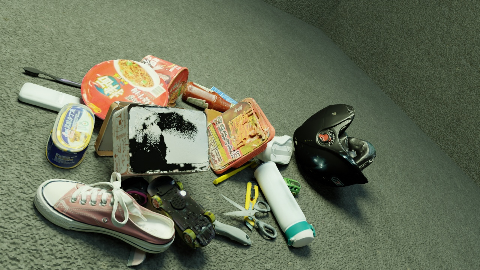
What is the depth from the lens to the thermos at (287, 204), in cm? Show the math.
Edge pixels: (265, 162), (306, 245)
True size parallel to the image plane ≈ 23.2 cm
Size in the image = √((306 - 265)² + (245 - 162)²) = 93 px
Focal length ≈ 340 px
Distance from the camera = focal length × true size / size in the image = 340 × 23.2 / 93 = 84.8 cm
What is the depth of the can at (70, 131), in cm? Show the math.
Edge pixels: (82, 104), (58, 167)
True size parallel to the image plane ≈ 13.4 cm
Size in the image = √((82 - 58)² + (167 - 104)²) = 67 px
Distance from the camera = focal length × true size / size in the image = 340 × 13.4 / 67 = 68.0 cm
